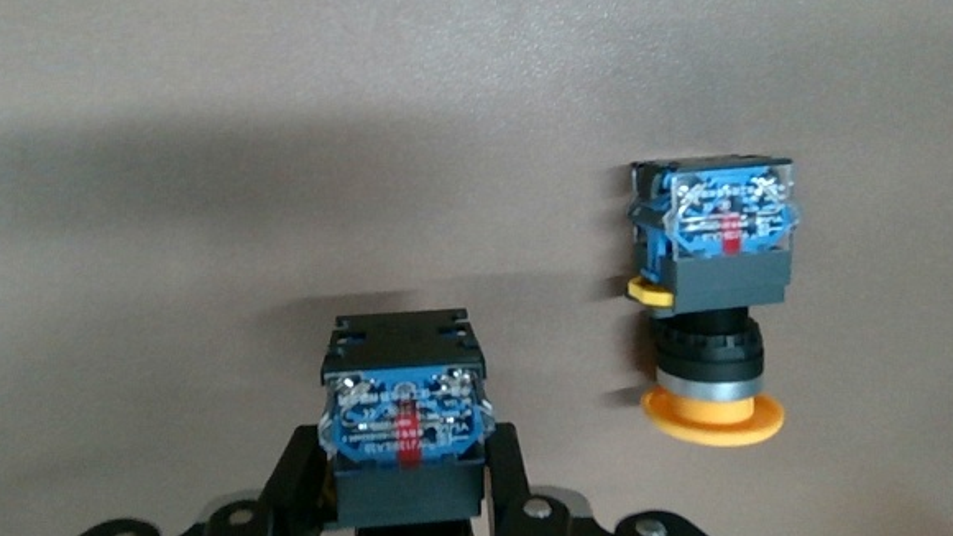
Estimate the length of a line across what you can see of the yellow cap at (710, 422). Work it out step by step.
Real span ≈ 1.1 cm
Endpoints: (709, 444), (713, 401)
Span in the image = √((713 − 709)² + (444 − 401)²) = 43 px
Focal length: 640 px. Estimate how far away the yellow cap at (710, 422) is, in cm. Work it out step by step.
Depth = focal length × real span / span in the image = 640 × 1.1 / 43 = 16.4 cm
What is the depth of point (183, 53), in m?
0.168
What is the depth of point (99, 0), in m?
0.164
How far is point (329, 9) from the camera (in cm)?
17.0
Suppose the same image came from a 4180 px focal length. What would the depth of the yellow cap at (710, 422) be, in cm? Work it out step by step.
Depth = focal length × real span / span in the image = 4180 × 1.1 / 43 = 106.9 cm
